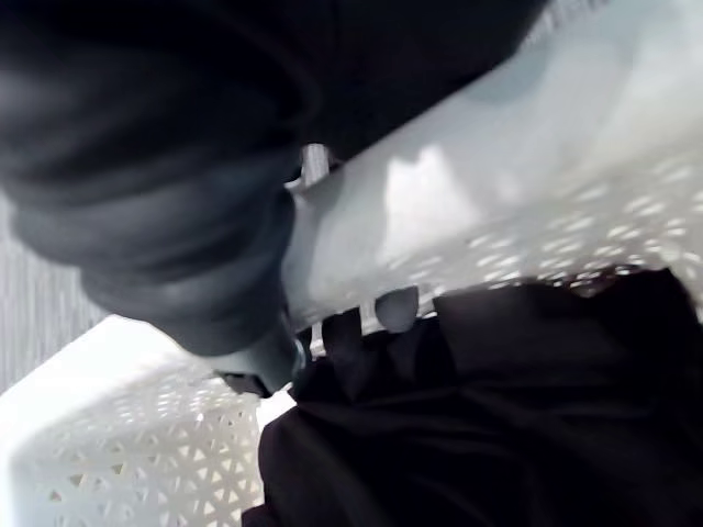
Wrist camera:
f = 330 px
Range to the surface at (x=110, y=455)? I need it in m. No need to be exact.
0.18

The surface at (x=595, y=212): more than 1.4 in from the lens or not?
Yes

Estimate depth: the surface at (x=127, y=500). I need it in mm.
182

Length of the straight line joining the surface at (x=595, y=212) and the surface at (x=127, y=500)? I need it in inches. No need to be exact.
10

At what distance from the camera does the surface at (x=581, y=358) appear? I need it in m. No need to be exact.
0.14

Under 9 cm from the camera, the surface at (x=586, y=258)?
No

